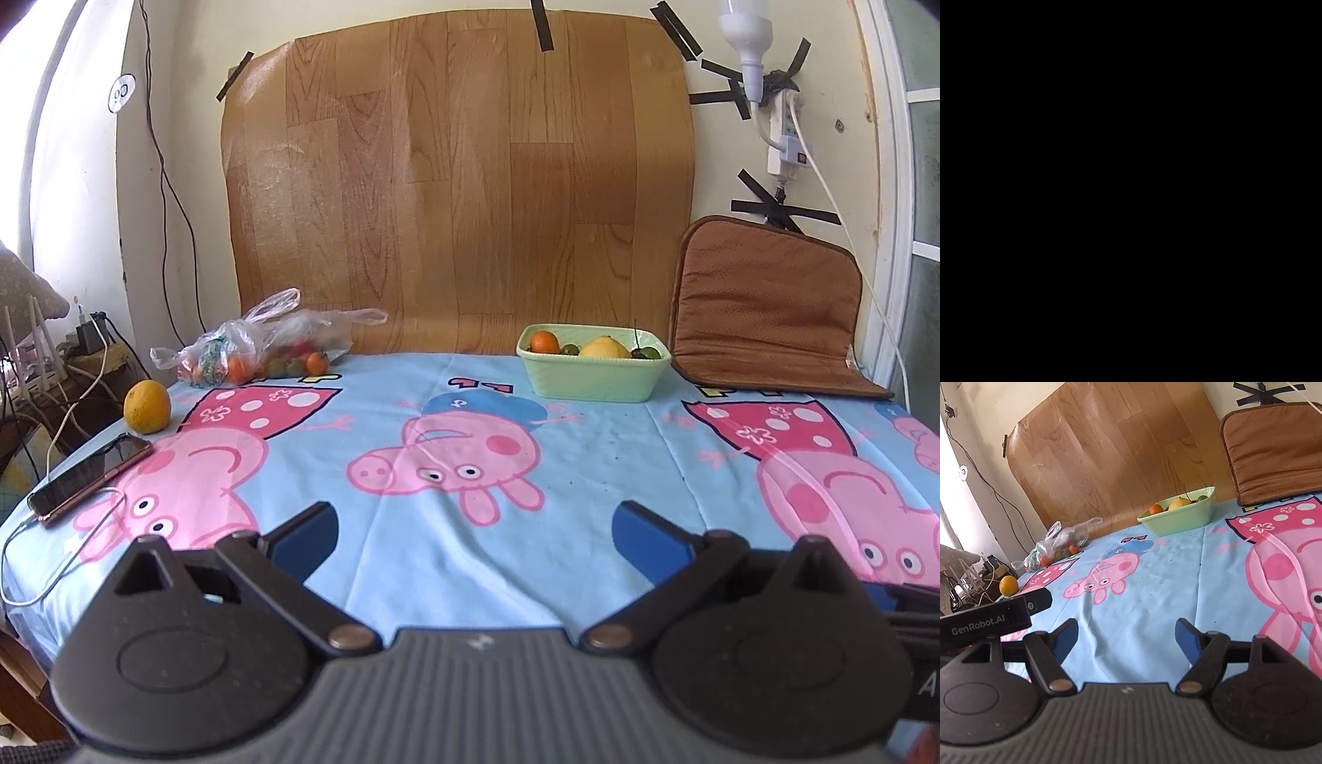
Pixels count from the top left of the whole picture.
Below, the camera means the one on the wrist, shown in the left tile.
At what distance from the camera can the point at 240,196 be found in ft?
2.031

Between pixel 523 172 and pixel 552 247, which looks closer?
pixel 523 172

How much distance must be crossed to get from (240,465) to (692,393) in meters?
0.496

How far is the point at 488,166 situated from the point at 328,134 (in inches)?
10.46

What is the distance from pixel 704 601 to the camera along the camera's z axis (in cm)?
6.9

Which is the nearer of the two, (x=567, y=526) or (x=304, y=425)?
(x=567, y=526)

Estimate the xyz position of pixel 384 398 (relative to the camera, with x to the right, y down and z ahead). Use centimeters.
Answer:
(-11.1, -0.6, 48.7)

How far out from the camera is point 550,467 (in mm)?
354

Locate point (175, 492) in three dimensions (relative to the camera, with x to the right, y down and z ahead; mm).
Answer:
(-272, 78, 313)

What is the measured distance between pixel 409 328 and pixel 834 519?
0.623 meters

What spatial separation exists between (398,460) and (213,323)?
0.610 metres

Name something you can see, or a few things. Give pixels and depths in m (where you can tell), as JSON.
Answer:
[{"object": "brown cushion", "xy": [764, 312], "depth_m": 0.583}, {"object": "orange fruit", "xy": [544, 341], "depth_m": 0.508}, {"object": "blue cartoon-pig cloth", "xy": [470, 470], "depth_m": 0.353}, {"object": "phone", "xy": [88, 479]}, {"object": "pale green bowl", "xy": [594, 382], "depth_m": 0.459}, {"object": "yellow fruit", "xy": [604, 348], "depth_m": 0.463}]

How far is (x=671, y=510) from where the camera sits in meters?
0.294

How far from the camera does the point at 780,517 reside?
0.886 feet

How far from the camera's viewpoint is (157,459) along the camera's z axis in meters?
0.361

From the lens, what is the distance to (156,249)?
610 mm

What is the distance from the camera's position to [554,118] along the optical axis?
519mm

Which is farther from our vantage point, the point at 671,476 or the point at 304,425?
the point at 304,425
